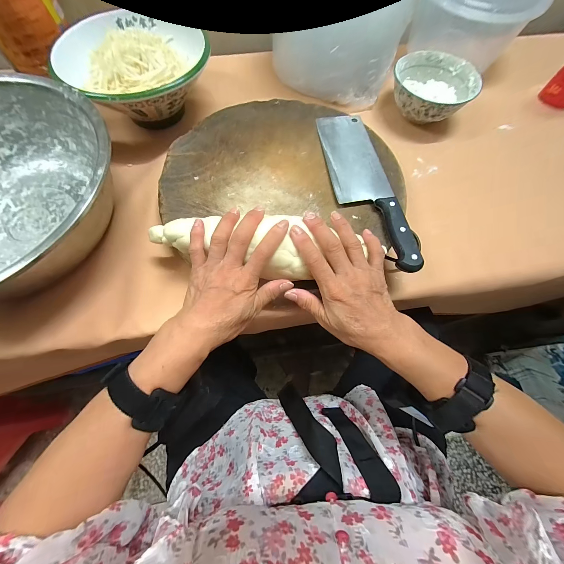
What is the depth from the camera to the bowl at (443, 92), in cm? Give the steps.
Edge pixels: (393, 87), (482, 87)
Physical size parallel to the image plane ≈ 16.6 cm
Apparent size = 482 − 393 = 89 px
Focal length ≈ 250 px
Distance from the camera = focal length × physical size ÷ apparent size = 250 × 16.6 ÷ 89 = 46.6 cm
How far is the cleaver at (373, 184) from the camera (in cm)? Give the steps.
Edge pixels: (329, 117), (401, 270)
Physical size parallel to the image plane ≈ 24.5 cm
Apparent size = √((401 − 329)² + (270 − 117)²) = 169 px
Distance from the camera = focal length × physical size ÷ apparent size = 250 × 24.5 ÷ 169 = 36.2 cm
